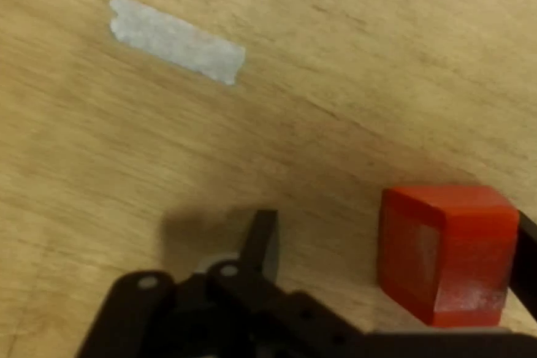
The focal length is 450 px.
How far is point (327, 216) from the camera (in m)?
0.158
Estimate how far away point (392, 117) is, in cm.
15.4
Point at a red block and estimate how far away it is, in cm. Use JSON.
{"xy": [449, 224], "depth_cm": 13.1}
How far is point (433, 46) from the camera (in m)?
0.151
